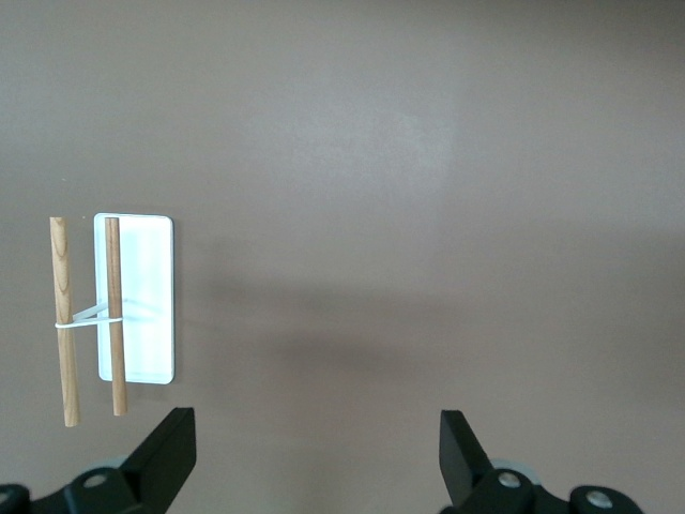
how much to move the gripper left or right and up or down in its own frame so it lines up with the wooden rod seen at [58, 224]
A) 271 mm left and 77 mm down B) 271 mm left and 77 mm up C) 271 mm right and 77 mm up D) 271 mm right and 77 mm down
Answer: B
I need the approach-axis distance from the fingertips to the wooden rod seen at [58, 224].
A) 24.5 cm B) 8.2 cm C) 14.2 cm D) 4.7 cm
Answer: A
